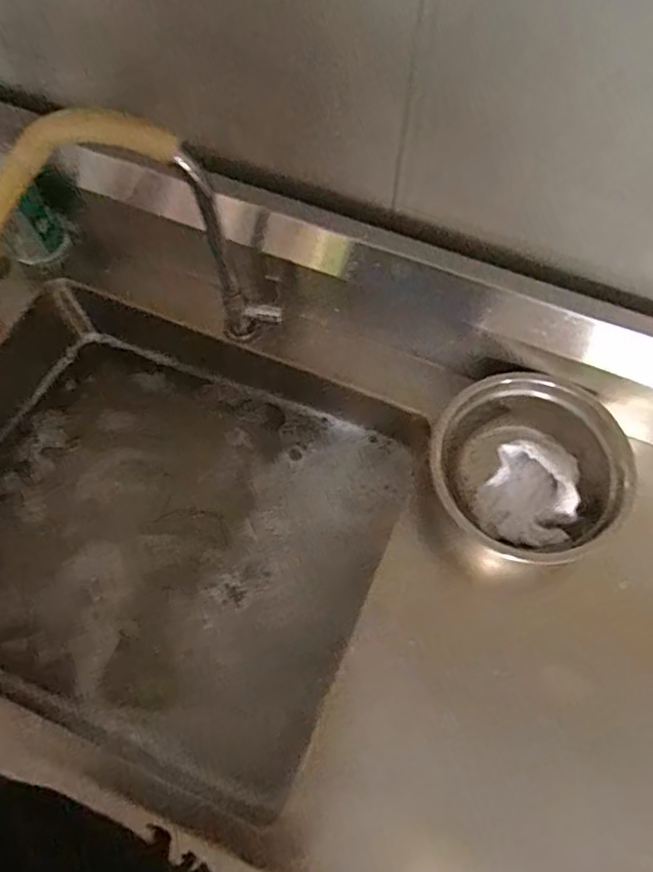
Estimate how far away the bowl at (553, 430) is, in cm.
62.4
